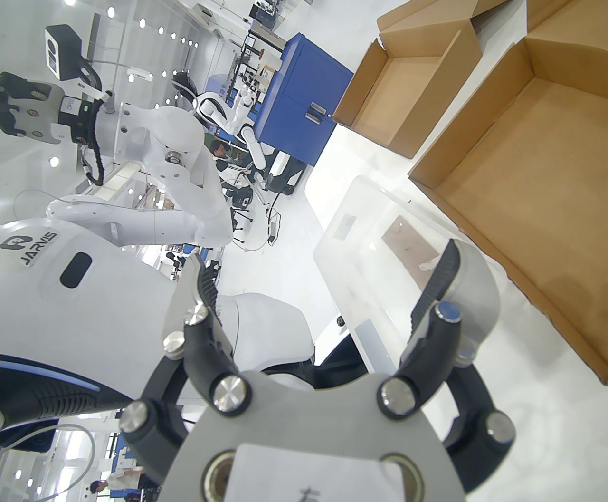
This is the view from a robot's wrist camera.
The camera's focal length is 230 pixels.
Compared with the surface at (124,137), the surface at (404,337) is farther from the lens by 8.7 cm.
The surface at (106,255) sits 35.0 cm from the camera.
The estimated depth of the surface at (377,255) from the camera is 45.5 cm.
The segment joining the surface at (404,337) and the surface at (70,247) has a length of 52.9 cm.
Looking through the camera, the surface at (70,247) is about 30.3 cm away.
